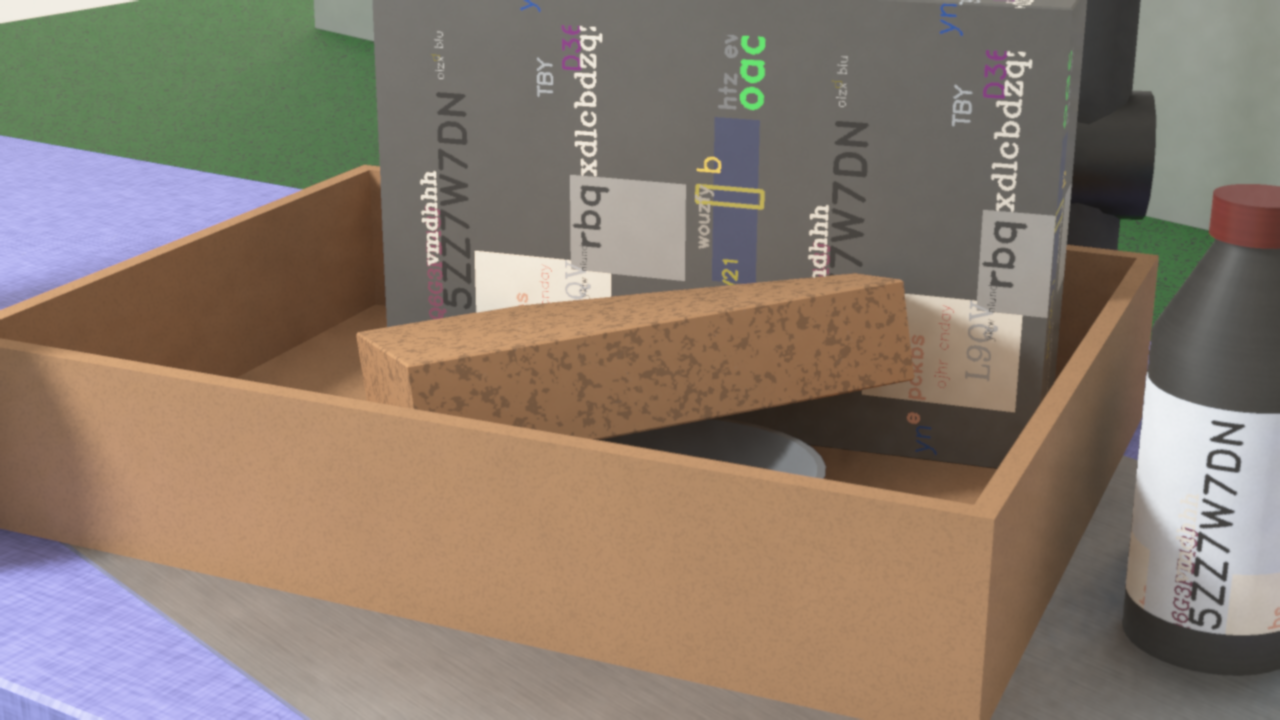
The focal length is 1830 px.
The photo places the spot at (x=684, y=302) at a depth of 72 centimetres.
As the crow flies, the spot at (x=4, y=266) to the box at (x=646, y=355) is 51 centimetres.
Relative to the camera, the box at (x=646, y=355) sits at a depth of 67 centimetres.
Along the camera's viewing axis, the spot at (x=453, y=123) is 78 centimetres out.
